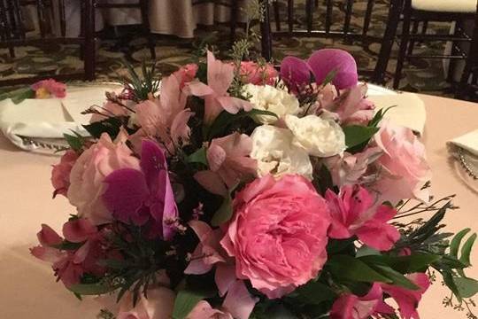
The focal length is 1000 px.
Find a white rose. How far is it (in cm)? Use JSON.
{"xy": [279, 152], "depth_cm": 83.6}
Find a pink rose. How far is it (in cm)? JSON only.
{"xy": [278, 234], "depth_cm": 80.2}
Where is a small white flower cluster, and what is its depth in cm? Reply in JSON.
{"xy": [290, 136], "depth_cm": 84.4}
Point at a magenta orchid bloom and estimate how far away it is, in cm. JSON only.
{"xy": [143, 192], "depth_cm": 82.7}
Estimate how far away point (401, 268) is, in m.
0.856
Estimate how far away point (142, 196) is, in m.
0.826
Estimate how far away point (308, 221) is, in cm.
80.2
